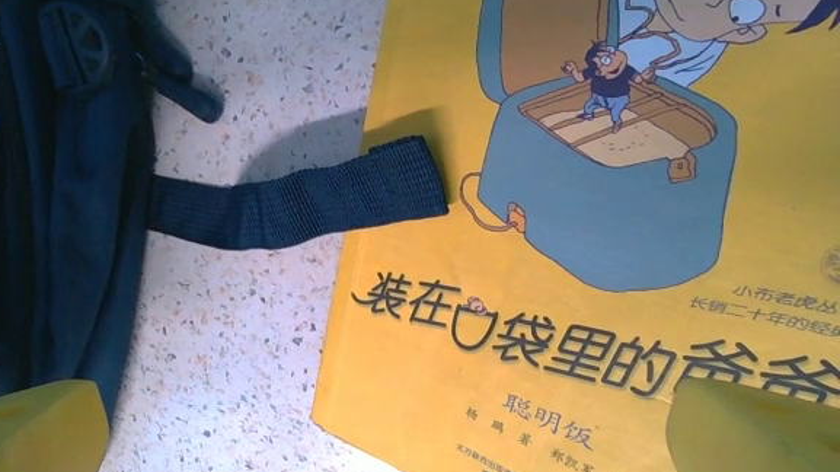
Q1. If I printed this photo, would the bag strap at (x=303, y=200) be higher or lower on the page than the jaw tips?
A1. higher

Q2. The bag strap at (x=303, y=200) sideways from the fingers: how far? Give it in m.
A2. 0.027 left

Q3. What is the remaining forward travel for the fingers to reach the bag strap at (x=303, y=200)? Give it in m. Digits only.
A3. 0.107

